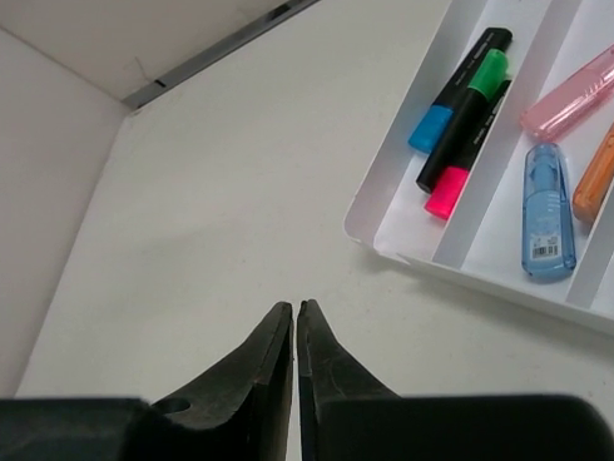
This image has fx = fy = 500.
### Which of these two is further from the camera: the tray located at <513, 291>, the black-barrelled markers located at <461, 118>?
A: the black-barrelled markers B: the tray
A

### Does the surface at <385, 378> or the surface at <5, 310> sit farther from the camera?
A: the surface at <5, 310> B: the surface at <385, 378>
A

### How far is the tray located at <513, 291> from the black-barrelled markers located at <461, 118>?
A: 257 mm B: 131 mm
B

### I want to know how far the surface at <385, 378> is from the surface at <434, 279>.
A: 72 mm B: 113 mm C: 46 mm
A

